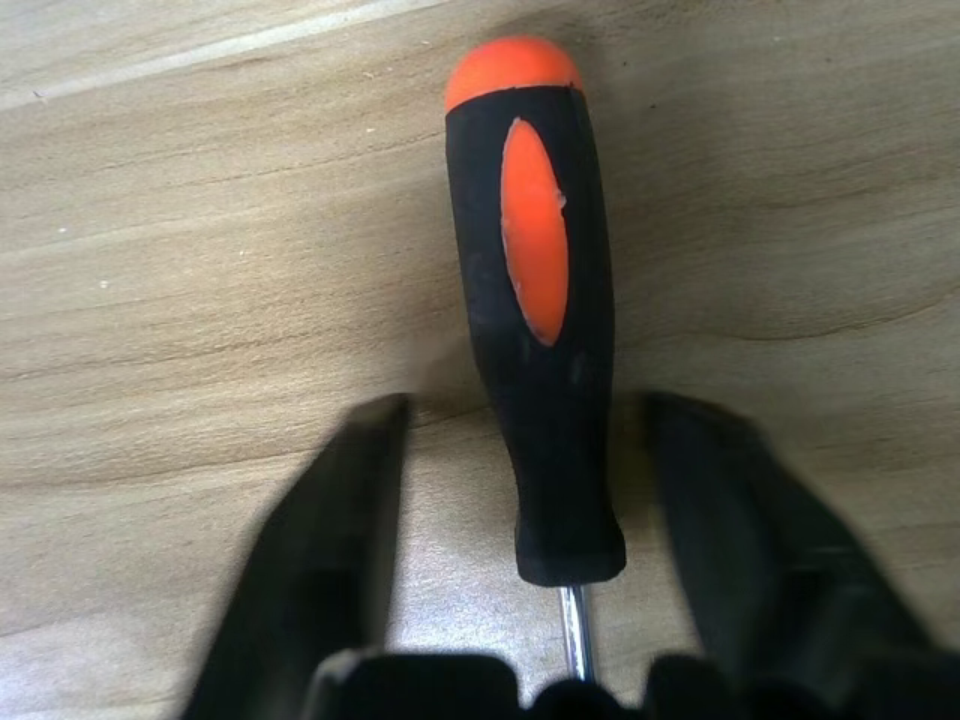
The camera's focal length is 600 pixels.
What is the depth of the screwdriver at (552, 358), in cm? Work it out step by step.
True size: about 2.2 cm
Endpoints: (477, 367), (612, 351)
Size in pixels = sqrt((612 - 477)^2 + (367 - 351)^2) = 136 px
Depth = focal length * true size / size in pixels = 600 * 2.2 / 136 = 9.7 cm
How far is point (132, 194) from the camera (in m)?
0.121
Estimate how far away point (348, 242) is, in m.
0.116
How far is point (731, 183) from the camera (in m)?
0.106
